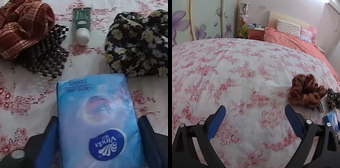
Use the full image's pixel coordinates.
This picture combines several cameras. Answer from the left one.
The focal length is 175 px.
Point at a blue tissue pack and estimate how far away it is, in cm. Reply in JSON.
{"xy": [97, 120], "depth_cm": 10.5}
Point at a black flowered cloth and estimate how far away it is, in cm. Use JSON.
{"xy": [149, 44], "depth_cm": 12.2}
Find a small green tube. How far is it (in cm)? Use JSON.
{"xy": [82, 25], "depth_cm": 18.2}
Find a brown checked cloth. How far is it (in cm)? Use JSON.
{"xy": [16, 30], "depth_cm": 13.6}
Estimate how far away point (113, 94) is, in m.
0.116
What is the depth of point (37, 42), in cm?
14.8
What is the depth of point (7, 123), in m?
0.124
